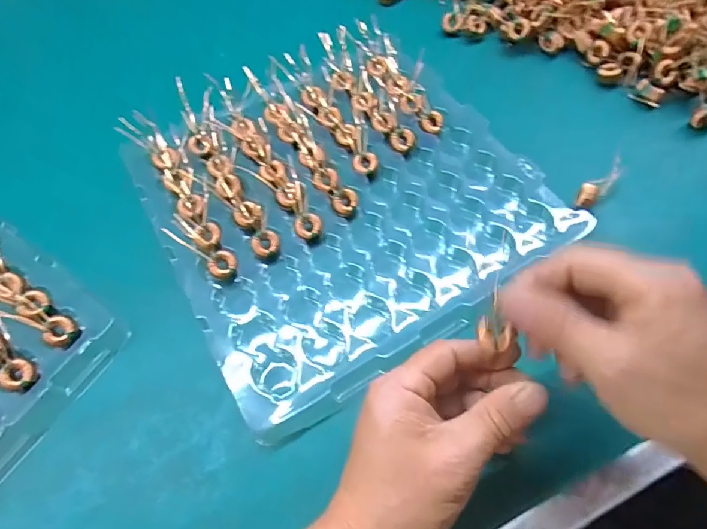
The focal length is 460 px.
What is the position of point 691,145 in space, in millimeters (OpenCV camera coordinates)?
(300, -105, 403)

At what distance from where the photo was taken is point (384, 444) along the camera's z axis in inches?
8.93

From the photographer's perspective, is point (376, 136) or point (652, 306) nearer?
point (652, 306)

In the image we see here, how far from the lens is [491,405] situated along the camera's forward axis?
0.774 ft

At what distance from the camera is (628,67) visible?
42.3 cm

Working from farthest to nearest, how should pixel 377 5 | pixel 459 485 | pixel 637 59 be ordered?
pixel 377 5, pixel 637 59, pixel 459 485

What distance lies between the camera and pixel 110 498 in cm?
29.0

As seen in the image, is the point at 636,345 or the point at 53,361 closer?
the point at 636,345

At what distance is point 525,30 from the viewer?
0.448 meters

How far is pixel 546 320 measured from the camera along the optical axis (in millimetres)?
224

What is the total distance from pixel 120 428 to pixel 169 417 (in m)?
0.034

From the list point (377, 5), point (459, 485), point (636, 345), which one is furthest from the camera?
point (377, 5)

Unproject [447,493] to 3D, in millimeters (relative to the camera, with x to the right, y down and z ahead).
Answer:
(45, 110, 219)

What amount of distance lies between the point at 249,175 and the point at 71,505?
0.860 feet

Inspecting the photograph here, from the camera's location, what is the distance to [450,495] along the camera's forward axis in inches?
8.63

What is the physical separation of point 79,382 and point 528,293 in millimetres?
298

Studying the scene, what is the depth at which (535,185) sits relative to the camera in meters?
0.365

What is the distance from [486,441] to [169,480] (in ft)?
0.657

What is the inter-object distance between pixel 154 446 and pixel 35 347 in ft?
0.375

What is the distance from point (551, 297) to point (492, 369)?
0.211 feet

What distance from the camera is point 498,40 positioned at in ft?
1.566

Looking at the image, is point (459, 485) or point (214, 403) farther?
point (214, 403)

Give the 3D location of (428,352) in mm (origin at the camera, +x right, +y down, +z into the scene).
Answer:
(42, 50, 255)
